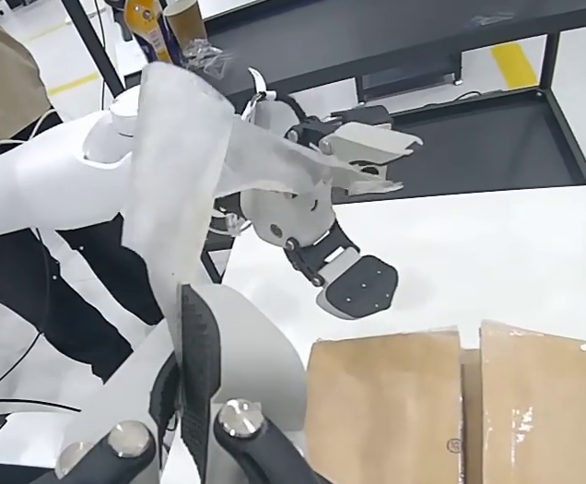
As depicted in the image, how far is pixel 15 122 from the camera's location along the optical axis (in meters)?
0.697

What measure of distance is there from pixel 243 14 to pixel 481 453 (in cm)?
91.5

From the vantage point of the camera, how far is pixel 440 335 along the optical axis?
34.7cm

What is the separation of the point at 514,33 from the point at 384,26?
0.189 meters

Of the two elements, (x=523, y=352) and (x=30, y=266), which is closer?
(x=523, y=352)

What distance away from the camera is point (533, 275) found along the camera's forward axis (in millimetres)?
588

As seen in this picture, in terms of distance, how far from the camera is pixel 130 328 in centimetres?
128.1

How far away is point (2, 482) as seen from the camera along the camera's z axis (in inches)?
26.40

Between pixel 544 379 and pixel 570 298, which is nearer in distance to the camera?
pixel 544 379

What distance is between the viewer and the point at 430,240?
654 millimetres

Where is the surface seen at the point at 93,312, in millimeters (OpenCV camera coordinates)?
(-467, 177, 963)

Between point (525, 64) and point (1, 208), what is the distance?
194.4 cm

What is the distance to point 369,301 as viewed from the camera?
1.101ft

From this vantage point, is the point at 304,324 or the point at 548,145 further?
the point at 548,145

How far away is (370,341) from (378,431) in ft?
0.235

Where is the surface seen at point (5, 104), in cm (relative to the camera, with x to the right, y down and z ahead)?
(-47.8, -22.9, 68.5)

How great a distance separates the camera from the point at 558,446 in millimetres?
294

